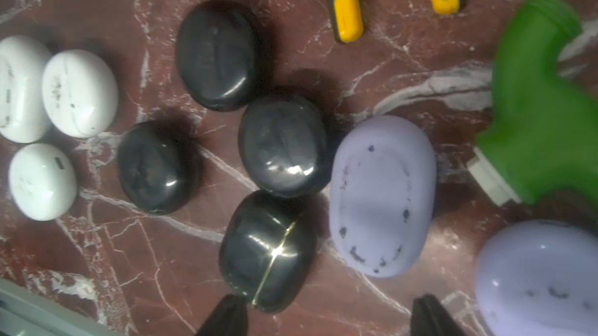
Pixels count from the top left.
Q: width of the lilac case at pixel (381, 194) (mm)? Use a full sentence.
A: A gripper closing on the lilac case at pixel (381, 194) needs an opening of about 40 mm.
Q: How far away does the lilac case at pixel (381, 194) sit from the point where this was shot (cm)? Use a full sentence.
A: The lilac case at pixel (381, 194) has a depth from the camera of 12.5 cm.
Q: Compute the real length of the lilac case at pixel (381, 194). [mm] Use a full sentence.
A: A ruler laid along the lilac case at pixel (381, 194) would read about 59 mm.
